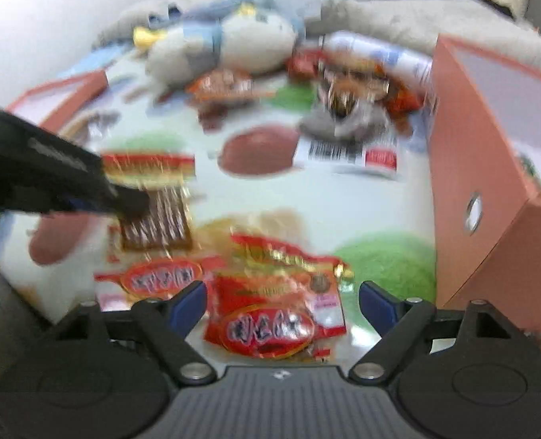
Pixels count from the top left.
The surface at (369,15) is how far from the surface at (336,179)? A rough figure will do.
Answer: Around 43 centimeters.
The surface at (370,19) is how far from the surface at (424,310)? A rough figure will do.
Answer: Around 59 centimeters.
The surface at (150,222) is how far from the surface at (236,166)? A rough figure will do.
Answer: Around 12 centimeters.
The surface at (150,222) and the surface at (369,15): which of them is farther from the lens?
Answer: The surface at (369,15).
Tell me which of the surface at (336,179) and the surface at (370,19) is more distant from the lens.
Answer: The surface at (370,19).
